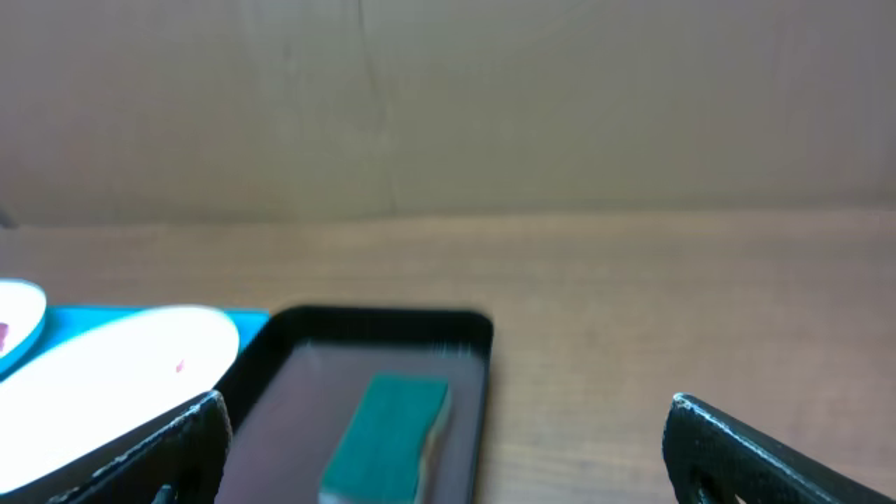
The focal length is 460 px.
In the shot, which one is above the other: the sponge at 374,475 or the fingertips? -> The fingertips appear above the sponge at 374,475 in the shot.
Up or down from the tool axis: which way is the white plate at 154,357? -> Move down.
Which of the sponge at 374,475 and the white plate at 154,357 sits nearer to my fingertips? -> I'd say the sponge.
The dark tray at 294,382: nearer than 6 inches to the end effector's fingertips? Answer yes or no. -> no
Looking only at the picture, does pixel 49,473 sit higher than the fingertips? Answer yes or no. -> No.
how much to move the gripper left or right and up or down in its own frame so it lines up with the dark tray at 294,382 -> The gripper should go 4.7 inches to the left and 6.8 inches down.
